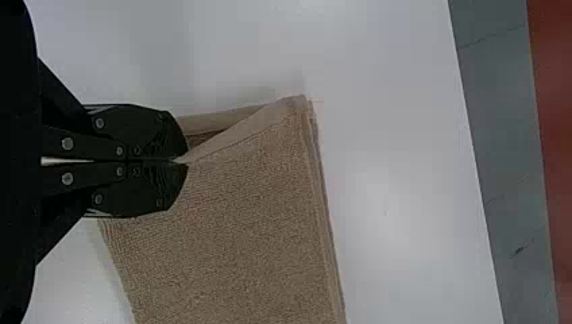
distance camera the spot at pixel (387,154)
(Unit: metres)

~0.290 m.

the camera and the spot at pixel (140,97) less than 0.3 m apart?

Yes.

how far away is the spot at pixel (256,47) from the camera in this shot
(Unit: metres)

~0.233 m.

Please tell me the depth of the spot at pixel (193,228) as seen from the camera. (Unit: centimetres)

~22.1 cm.

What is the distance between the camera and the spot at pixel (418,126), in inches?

~11.8 in.

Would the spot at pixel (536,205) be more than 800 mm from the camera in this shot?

Yes.

